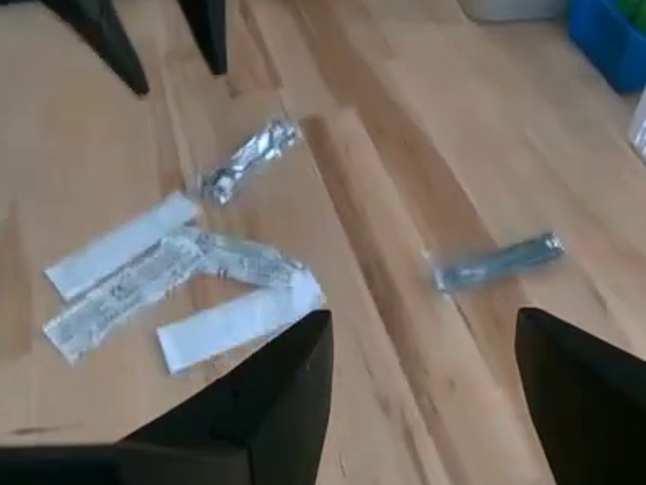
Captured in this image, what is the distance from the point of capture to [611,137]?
37.7cm

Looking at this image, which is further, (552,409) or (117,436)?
(117,436)

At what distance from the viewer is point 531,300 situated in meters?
0.30

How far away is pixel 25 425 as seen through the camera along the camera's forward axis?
0.27 m

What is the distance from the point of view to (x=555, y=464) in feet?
0.28

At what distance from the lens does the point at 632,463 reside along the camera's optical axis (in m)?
0.06

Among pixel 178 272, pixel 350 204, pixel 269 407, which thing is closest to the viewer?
pixel 269 407

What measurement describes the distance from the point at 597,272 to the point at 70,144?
0.36 m

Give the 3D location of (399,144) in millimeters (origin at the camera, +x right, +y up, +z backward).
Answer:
(56, 71, -379)

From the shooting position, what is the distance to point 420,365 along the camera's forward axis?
0.924 feet

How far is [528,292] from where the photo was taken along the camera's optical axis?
0.30m

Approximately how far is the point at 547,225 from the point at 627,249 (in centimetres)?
5.2

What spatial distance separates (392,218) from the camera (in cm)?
33.9

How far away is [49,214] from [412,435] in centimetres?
26.0

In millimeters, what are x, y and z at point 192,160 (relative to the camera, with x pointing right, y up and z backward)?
(-88, 57, -375)

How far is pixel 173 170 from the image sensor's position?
36.9 cm

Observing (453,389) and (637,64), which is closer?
(453,389)

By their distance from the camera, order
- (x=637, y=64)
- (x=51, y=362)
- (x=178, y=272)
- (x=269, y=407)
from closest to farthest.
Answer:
(x=269, y=407), (x=51, y=362), (x=178, y=272), (x=637, y=64)

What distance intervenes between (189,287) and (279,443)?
257 millimetres

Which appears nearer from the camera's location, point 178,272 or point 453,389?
point 453,389

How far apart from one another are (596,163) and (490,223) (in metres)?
0.10

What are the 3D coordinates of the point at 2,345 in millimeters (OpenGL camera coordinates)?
(-169, -55, -299)

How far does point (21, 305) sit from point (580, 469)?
1.028ft
